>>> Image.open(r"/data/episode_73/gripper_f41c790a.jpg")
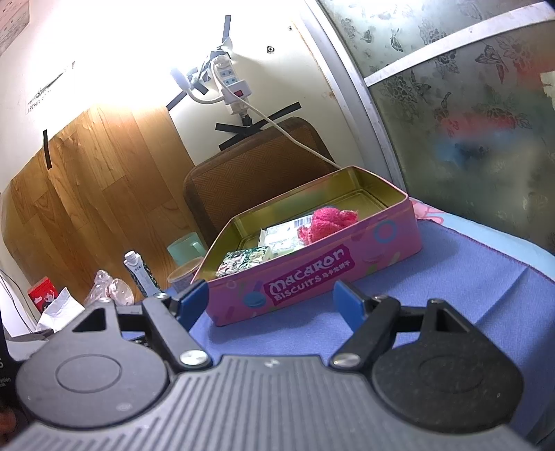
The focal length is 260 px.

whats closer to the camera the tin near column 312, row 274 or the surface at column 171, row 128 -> the tin near column 312, row 274
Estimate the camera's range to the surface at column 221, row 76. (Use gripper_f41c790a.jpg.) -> 538 mm
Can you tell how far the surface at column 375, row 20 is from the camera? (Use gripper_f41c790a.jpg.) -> 367 mm
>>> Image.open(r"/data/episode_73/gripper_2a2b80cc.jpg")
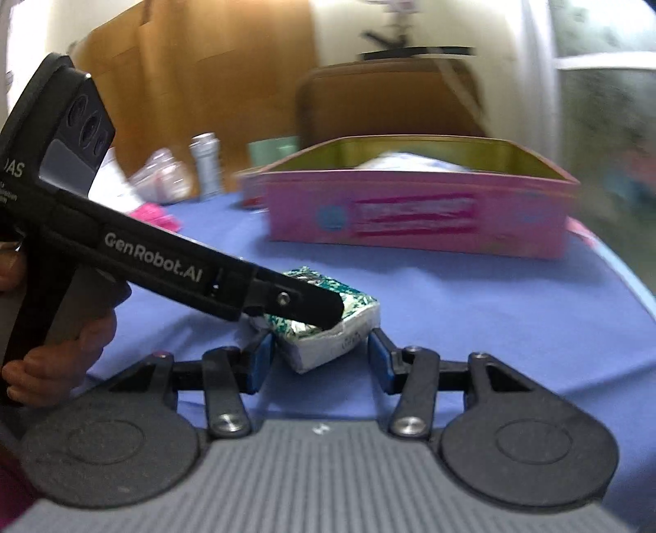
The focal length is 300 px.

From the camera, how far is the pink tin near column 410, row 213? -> 241 mm
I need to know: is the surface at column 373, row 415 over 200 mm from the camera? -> no
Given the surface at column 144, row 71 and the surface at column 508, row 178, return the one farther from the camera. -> the surface at column 144, row 71
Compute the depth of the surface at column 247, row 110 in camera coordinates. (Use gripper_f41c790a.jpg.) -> 602 mm
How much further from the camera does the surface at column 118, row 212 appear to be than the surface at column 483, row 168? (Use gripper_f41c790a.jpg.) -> 292 mm
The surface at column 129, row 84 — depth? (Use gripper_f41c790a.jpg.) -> 550 mm
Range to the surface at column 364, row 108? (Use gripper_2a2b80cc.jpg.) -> 517 mm
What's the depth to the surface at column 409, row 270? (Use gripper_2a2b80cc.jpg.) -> 227 mm
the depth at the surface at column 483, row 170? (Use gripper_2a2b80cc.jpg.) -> 455 mm
